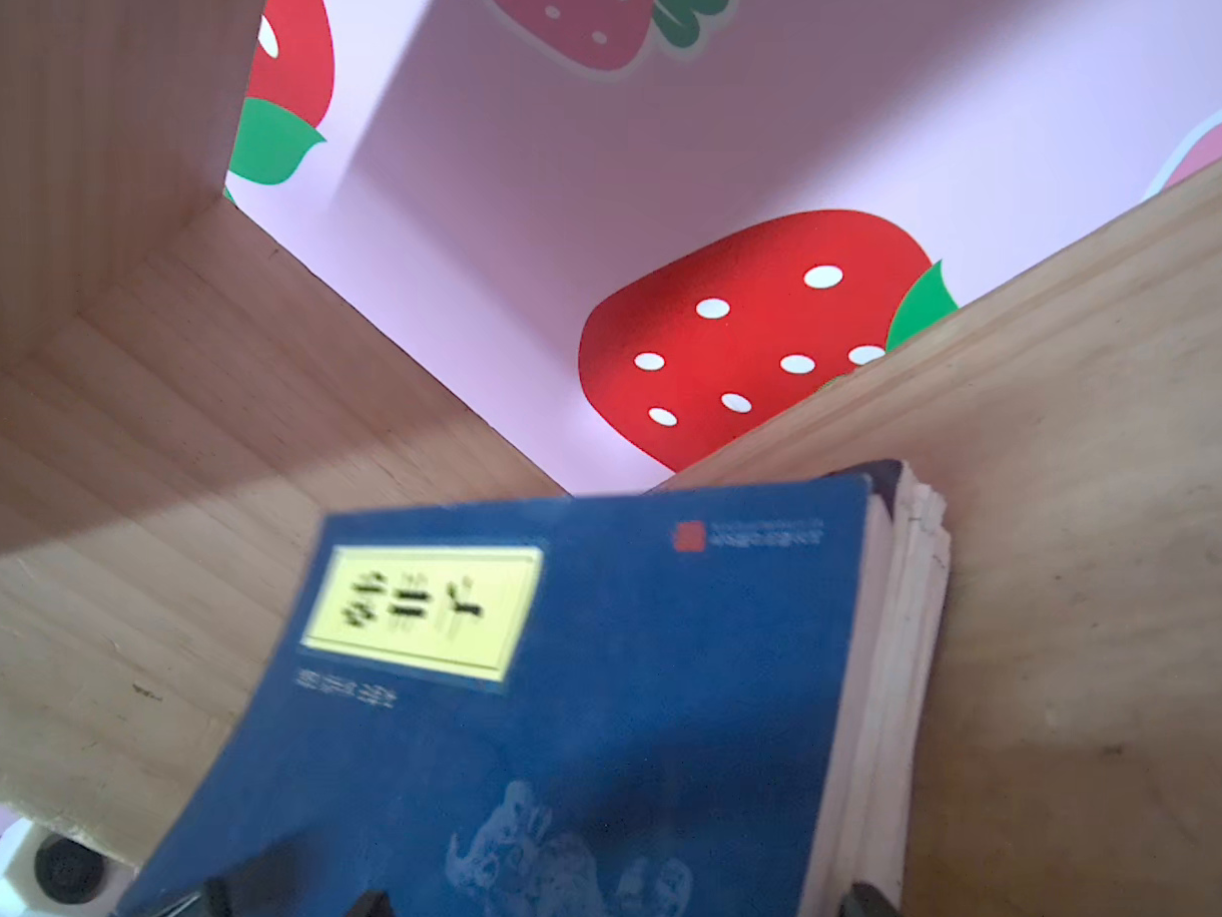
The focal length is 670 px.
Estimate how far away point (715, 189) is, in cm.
27.3
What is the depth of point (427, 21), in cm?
26.2
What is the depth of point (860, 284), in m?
0.282
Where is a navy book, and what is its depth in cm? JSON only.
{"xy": [531, 742], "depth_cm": 14.7}
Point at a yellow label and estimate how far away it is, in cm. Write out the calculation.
Pixel: (424, 607)
Edge pixels: (411, 666), (430, 548)
Size in pixels = sqrt((430 - 411)^2 + (666 - 548)^2) = 120 px
Physical size: about 3.5 cm
Depth = focal length * physical size / size in pixels = 670 * 3.5 / 120 = 19.5 cm
